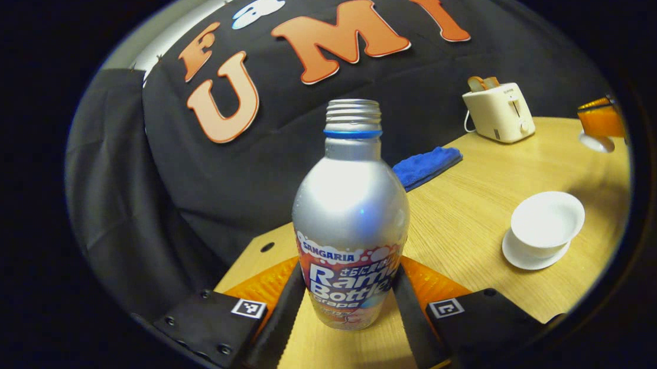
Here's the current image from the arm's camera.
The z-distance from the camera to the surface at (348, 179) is eight centimetres.
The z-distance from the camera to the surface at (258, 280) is ten centimetres.
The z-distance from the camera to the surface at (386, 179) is eight centimetres.
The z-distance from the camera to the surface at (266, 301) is eight centimetres.
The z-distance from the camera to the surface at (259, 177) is fifty-nine centimetres.
